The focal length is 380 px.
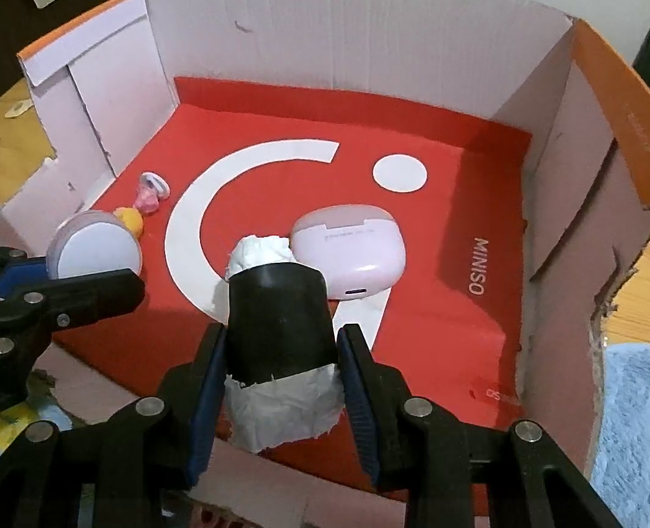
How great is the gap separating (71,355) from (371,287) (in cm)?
14.3

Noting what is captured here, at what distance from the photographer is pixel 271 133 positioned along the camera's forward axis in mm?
240

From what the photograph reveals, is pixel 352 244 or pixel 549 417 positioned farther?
pixel 352 244

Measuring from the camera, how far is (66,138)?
0.593 ft

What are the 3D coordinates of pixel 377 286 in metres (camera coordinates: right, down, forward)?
(0.022, 0.009, 0.157)

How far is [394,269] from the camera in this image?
0.514 feet

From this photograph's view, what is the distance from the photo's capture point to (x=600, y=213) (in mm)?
114

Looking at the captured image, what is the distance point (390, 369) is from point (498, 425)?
0.066 meters

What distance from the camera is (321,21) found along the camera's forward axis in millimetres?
189

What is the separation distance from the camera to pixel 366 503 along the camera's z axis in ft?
0.333

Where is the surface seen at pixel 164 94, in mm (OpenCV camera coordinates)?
(-122, -131, 252)

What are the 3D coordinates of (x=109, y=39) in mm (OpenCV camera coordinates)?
(-135, -144, 180)

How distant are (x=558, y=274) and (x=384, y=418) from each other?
11.4cm

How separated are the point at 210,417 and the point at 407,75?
20.3cm

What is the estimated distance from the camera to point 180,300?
0.553ft

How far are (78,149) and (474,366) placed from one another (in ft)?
0.821

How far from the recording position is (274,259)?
0.114m

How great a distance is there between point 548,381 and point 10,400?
0.588 feet

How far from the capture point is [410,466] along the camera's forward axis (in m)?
0.068

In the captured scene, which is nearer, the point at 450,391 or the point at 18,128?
the point at 450,391

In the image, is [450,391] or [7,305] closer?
[7,305]

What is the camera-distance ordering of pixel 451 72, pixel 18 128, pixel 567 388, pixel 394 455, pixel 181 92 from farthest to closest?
1. pixel 18 128
2. pixel 181 92
3. pixel 451 72
4. pixel 567 388
5. pixel 394 455

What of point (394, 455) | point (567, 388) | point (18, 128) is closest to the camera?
point (394, 455)
